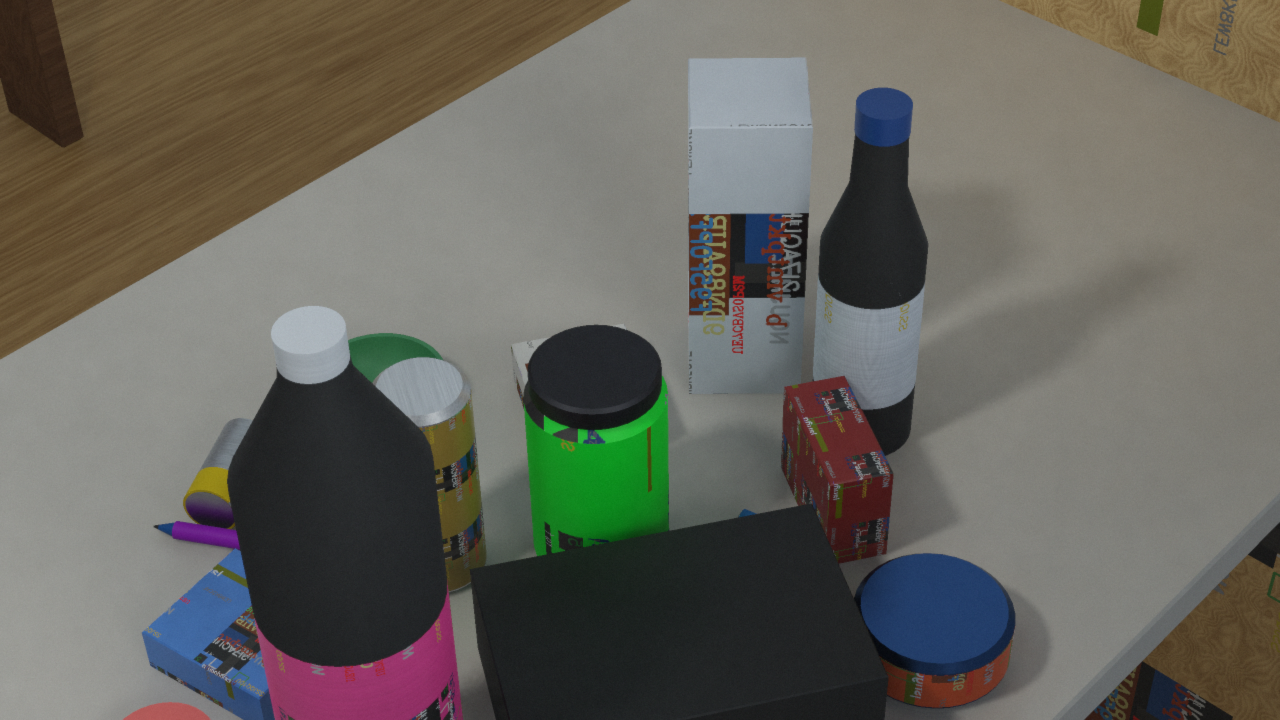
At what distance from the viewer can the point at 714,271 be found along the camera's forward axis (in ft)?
3.94

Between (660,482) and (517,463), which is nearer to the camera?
(660,482)

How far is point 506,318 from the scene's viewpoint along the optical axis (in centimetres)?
132.3

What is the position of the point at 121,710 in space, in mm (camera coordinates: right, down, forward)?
(-272, 184, 1088)

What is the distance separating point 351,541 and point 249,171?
1975mm

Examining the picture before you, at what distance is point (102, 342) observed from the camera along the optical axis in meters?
1.31

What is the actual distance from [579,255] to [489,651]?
1.295ft

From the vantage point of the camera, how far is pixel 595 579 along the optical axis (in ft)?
3.50

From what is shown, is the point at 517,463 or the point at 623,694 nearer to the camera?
the point at 623,694

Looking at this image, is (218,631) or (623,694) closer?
(623,694)

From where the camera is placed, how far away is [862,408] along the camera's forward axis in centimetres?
119.4

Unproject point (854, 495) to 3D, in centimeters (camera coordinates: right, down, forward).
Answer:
(11.6, 7.3, 112.4)

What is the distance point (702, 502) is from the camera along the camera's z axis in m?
1.20

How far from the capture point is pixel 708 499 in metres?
1.20

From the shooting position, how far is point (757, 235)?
118.4 cm

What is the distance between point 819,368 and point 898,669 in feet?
0.68

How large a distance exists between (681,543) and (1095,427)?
0.30 meters
